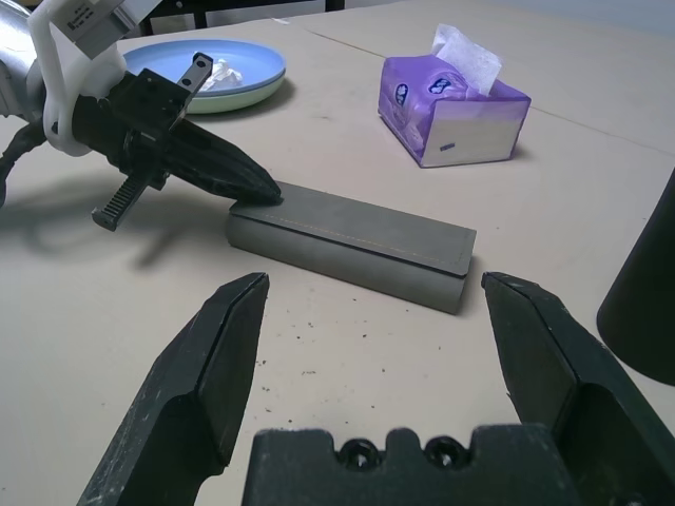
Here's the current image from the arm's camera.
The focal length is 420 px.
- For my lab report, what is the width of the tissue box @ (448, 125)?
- 83 millimeters.
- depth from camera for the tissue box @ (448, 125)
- 352 millimeters.
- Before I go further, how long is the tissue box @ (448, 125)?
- 142 millimeters.
